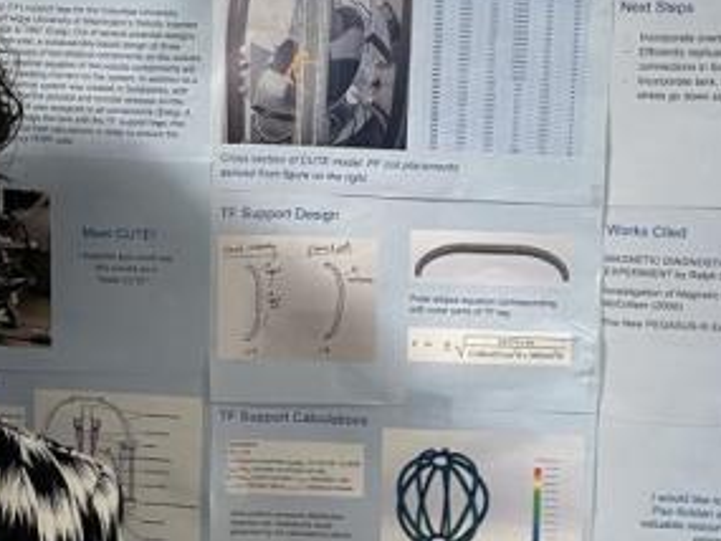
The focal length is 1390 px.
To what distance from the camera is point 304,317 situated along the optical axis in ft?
4.02

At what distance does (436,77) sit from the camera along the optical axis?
1206 mm

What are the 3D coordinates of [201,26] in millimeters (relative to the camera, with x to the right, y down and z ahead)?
(-138, -211, 1197)

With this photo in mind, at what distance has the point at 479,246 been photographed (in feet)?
4.02

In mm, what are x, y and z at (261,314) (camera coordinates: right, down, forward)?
(-88, 39, 1224)

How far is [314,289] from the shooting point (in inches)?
48.2

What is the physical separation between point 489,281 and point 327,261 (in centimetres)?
14

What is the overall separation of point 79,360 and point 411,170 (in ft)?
1.11

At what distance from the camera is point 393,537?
1254 millimetres

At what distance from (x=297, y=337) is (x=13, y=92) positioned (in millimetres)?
325

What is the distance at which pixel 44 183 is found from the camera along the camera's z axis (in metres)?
1.21

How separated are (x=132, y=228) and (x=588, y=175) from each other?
1.30 ft

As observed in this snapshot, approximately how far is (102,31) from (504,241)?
0.39m

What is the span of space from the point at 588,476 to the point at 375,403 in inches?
7.8

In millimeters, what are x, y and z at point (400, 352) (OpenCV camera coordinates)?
(34, 72, 1234)

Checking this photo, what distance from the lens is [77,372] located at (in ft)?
4.04

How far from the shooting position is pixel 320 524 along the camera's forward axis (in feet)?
4.11

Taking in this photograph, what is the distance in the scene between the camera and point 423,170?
1216 mm
